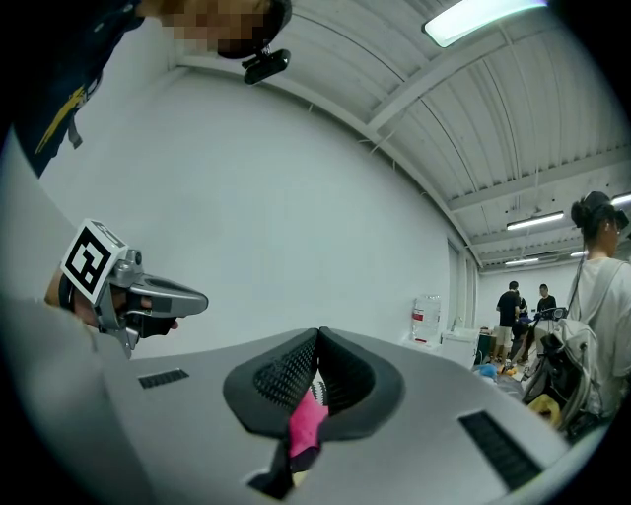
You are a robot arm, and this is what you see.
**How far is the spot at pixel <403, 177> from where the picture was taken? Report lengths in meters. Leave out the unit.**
1.905

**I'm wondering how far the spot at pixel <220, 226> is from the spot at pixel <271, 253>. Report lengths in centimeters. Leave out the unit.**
32.7

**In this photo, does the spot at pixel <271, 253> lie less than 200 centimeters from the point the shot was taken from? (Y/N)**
Y

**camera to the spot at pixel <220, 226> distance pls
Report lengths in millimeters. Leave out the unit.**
716

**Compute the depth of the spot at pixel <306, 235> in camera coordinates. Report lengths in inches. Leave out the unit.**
38.0

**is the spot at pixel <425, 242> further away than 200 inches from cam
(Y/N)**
N

